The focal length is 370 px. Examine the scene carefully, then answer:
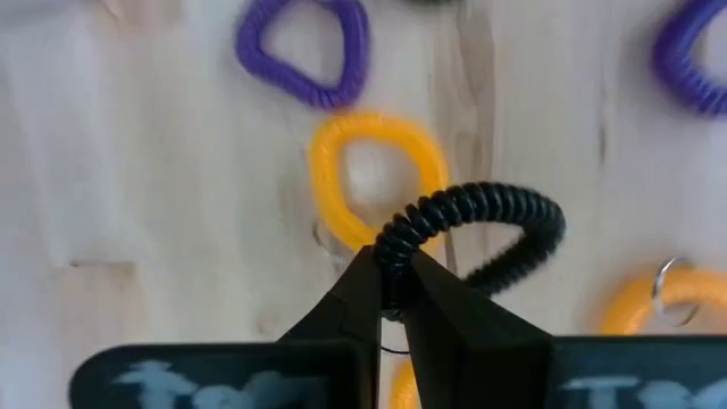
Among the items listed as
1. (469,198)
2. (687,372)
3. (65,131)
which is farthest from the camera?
(65,131)

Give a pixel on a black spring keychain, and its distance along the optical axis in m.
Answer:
(489,216), 0.101 m

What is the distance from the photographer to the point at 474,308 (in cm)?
6.7

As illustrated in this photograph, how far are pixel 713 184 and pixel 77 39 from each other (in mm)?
242

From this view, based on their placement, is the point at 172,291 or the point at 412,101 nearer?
the point at 412,101

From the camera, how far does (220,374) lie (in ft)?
0.114

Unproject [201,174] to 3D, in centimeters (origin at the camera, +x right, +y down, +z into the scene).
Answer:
(-6.5, -1.1, 14.8)

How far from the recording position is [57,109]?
0.509 feet

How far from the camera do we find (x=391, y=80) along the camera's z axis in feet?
0.433

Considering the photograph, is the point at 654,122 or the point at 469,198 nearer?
the point at 469,198

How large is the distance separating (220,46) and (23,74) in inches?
3.61

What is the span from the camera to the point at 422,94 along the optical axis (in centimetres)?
13.1

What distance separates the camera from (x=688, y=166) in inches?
4.73

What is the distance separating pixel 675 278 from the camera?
12.4 centimetres

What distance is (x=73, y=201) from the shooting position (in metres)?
0.160

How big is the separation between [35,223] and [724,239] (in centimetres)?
27.1

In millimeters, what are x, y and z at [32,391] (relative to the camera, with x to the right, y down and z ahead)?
(-160, 92, 177)

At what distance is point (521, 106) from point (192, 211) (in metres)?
0.133
